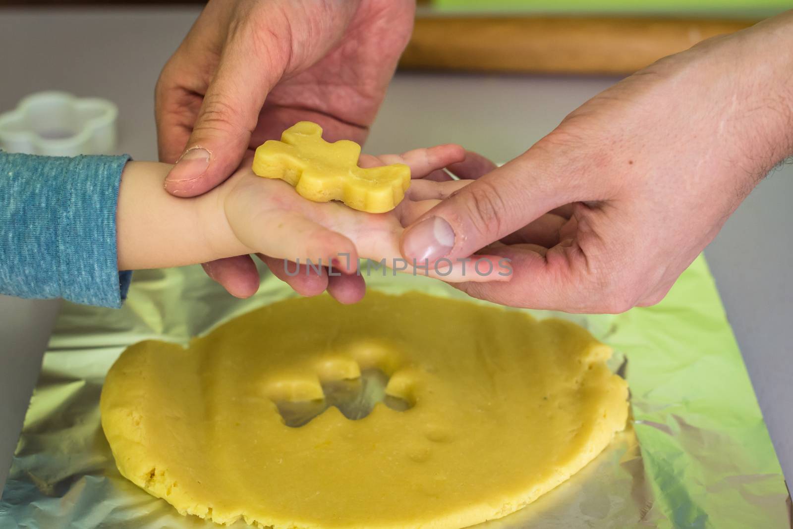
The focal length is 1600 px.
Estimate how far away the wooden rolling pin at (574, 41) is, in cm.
81.1
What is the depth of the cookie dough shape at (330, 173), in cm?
56.0
